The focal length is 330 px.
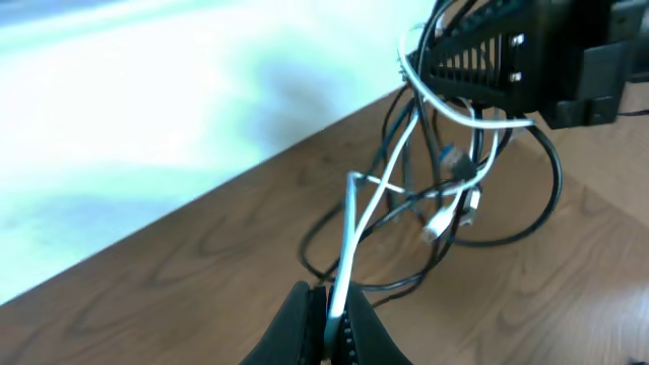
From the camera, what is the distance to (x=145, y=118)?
1.516 ft

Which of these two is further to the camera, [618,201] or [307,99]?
[618,201]

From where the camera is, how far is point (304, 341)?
0.068 metres

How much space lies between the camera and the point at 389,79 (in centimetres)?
89.2

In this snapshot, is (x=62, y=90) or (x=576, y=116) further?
(x=62, y=90)

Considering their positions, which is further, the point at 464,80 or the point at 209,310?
the point at 209,310

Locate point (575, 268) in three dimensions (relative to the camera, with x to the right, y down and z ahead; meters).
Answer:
(0.510, 0.175, 0.661)

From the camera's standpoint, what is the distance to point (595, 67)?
0.158m

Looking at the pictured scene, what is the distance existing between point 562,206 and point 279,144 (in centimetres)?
66.8

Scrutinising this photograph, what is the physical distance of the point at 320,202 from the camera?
68.5cm

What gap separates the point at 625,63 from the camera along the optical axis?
0.155m

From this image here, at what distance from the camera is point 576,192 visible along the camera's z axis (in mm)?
793

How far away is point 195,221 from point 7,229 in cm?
25.8

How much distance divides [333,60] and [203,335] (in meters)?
0.550

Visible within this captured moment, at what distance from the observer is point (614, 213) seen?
30.27 inches

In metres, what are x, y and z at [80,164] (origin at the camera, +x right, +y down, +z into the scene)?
(-0.326, -0.025, 0.439)

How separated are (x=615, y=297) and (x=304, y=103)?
728 millimetres

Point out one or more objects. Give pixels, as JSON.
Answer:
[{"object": "thin white cord", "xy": [349, 229]}]
